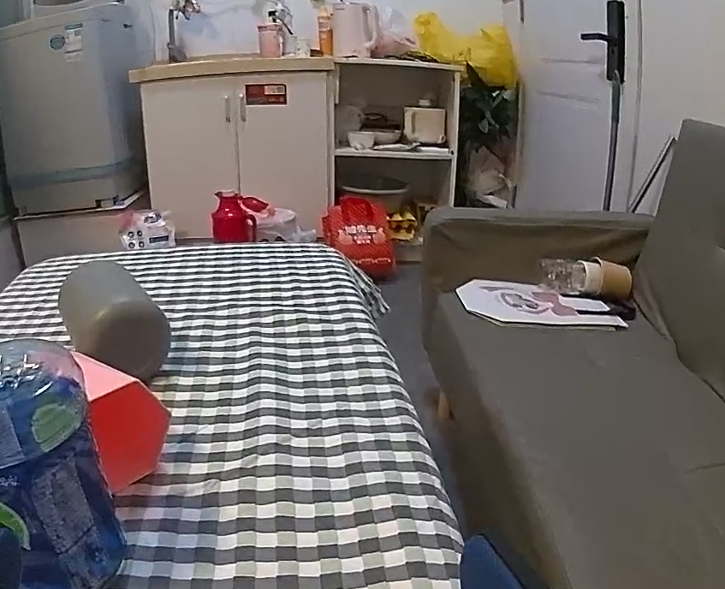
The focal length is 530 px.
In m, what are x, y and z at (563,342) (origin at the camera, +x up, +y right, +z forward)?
(-0.073, 0.369, 0.911)

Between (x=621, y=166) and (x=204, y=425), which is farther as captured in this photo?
(x=621, y=166)

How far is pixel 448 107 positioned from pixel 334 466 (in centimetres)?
198.5

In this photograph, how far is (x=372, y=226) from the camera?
6.157 feet

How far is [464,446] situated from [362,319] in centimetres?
44.3

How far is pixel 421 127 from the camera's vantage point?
207.2 cm

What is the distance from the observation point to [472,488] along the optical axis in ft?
2.48

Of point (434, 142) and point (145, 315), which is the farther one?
point (434, 142)

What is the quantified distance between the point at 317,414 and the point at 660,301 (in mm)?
951

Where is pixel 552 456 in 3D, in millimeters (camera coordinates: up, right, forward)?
(-193, 249, 620)

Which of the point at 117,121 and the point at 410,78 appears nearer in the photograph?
the point at 117,121

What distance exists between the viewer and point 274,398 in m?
0.34

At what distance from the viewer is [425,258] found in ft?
3.73

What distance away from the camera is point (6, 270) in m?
1.74

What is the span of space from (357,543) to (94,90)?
6.230 feet

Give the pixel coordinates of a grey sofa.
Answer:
[716,401]

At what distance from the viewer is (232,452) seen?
293mm

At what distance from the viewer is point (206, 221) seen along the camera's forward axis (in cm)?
196.6
